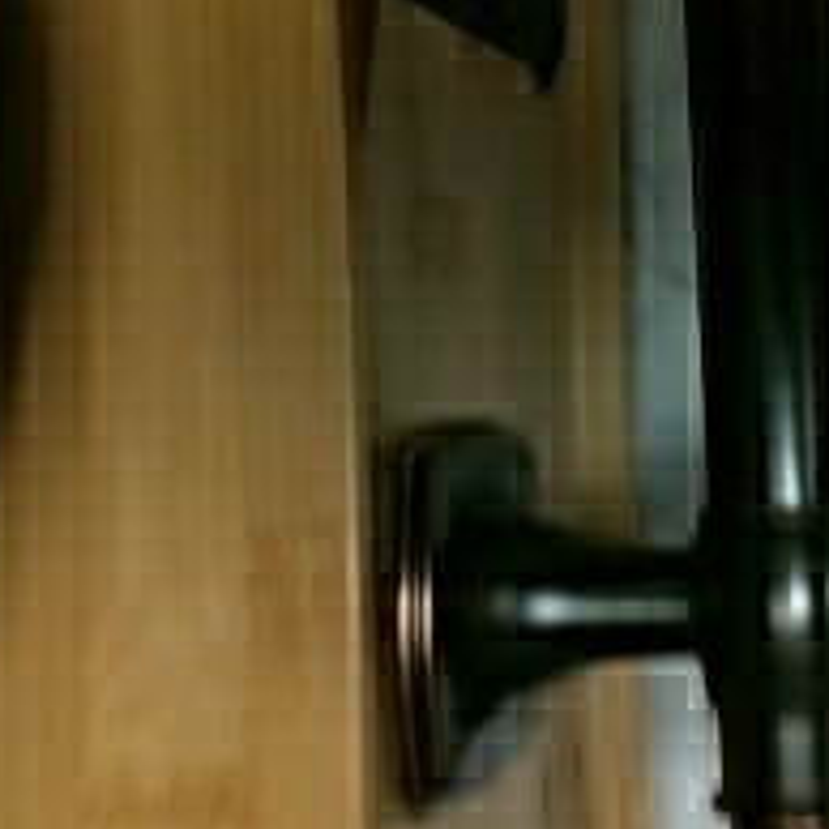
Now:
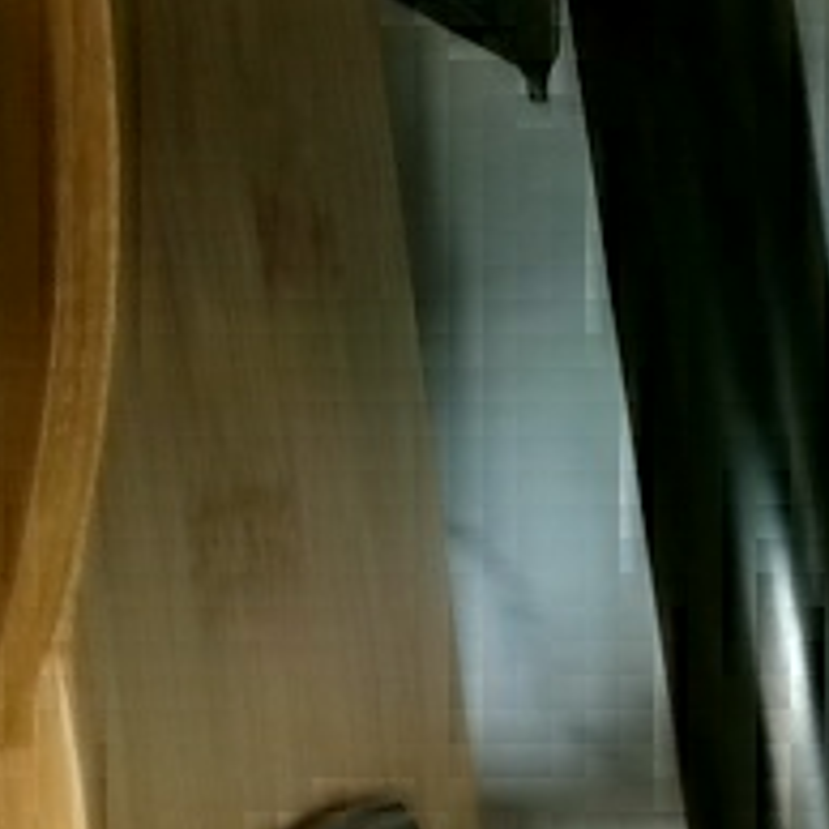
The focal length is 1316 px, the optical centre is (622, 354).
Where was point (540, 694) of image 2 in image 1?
hidden
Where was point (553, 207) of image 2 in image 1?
hidden
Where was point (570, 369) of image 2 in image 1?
hidden
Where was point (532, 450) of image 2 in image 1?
hidden
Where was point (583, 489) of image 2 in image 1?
hidden
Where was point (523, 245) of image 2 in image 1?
hidden
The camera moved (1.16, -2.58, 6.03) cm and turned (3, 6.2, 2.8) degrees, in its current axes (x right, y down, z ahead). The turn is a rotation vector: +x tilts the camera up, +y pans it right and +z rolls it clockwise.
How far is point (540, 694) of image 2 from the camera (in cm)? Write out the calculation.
Match in image 1: hidden, so can't triangulate
Depth by eye: about 21.4 cm
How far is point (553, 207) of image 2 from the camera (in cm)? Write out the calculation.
Match in image 1: hidden, so can't triangulate
Depth by eye: about 21.7 cm
